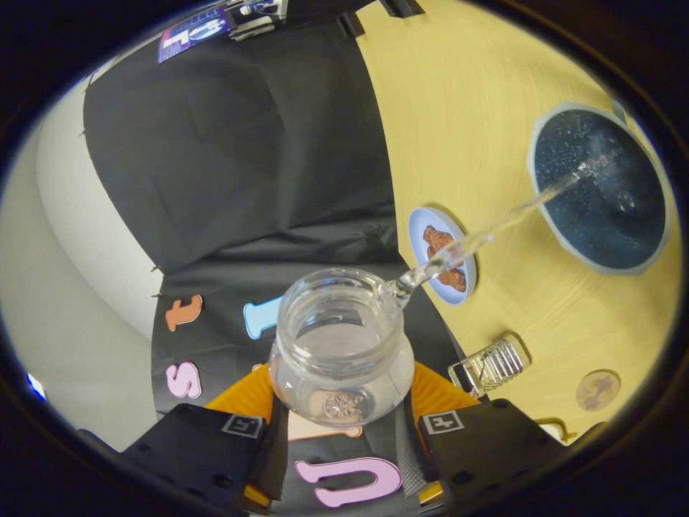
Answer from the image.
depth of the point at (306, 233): 103 cm
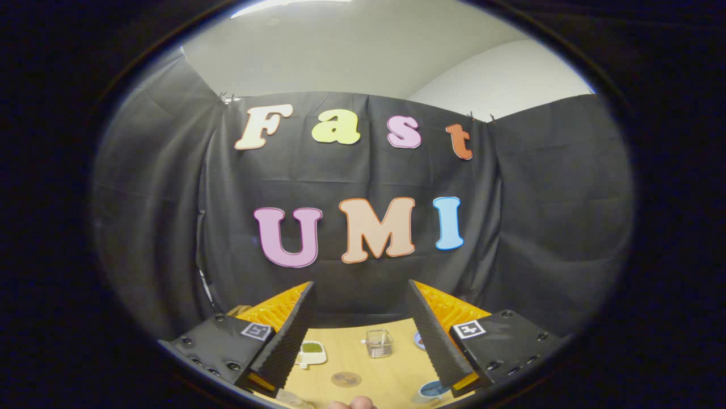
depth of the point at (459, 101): 151 cm
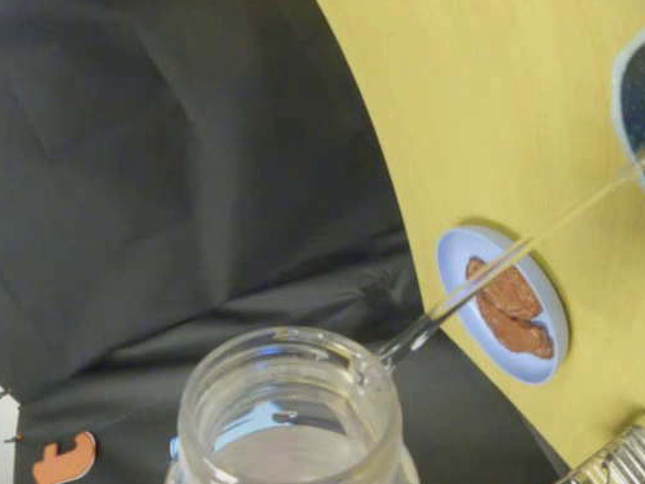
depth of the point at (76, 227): 96 cm
